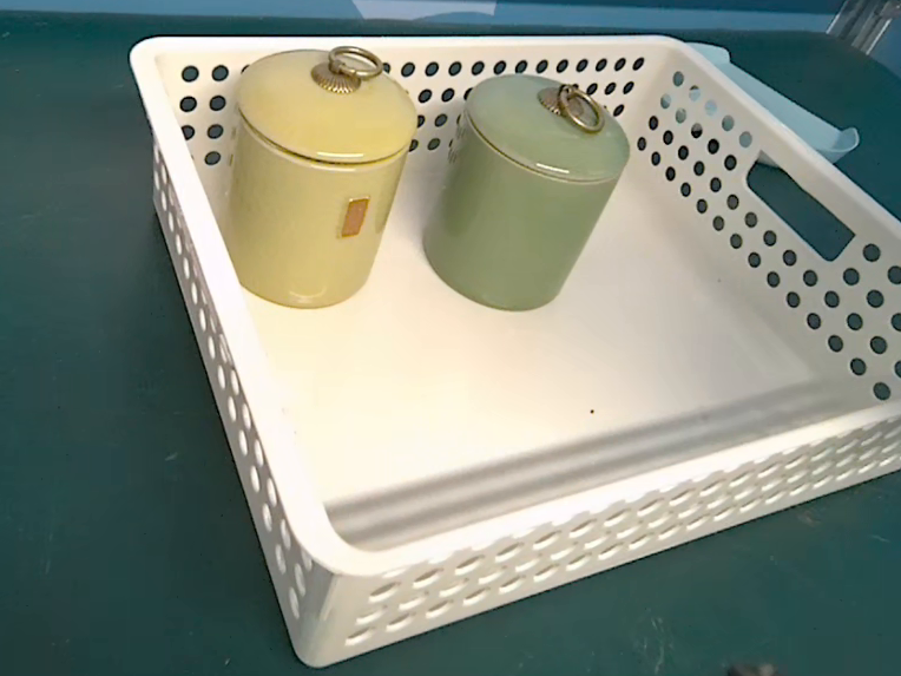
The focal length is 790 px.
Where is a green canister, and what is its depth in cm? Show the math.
Pixel: (538, 151)
Opposite edges: (464, 295), (570, 83)
Apparent span = √((570 - 464)² + (295 - 83)²) = 237 px
Actual span ≈ 10.5 cm
Depth = focal length × actual span / apparent span = 790 × 10.5 / 237 = 35.0 cm
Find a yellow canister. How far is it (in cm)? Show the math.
Pixel: (326, 117)
Opposite edges: (232, 167), (397, 184)
Apparent span = √((397 - 232)² + (184 - 167)²) = 166 px
Actual span ≈ 7.0 cm
Depth = focal length × actual span / apparent span = 790 × 7.0 / 166 = 33.3 cm
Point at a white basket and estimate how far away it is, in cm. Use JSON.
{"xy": [475, 455], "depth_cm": 32.6}
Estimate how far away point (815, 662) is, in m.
0.296
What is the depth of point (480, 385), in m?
0.352
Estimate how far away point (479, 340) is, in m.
0.370
